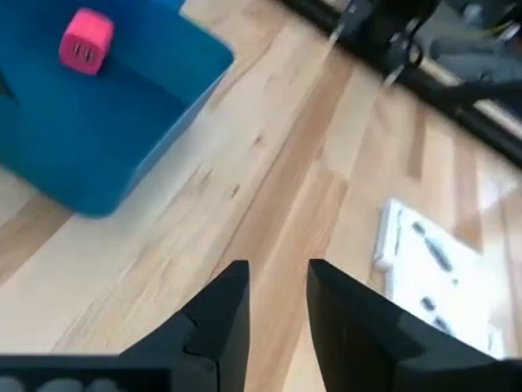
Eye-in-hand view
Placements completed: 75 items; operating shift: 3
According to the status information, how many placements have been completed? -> 75 items
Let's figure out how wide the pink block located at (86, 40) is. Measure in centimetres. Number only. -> 3
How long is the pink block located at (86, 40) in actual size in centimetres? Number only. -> 5
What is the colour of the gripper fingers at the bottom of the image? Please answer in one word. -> Black
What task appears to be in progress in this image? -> The robot appears to be picking up or placing a small object using a container on the table.
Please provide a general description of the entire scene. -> A black two-fingered gripper is positioned above a light wooden surface with visible grain. An open container holding a small, brightly coloured item is at the upper left, and a white object with dark marks lies at the right. Dark equipment and a black bar are visible in the upper right corner.
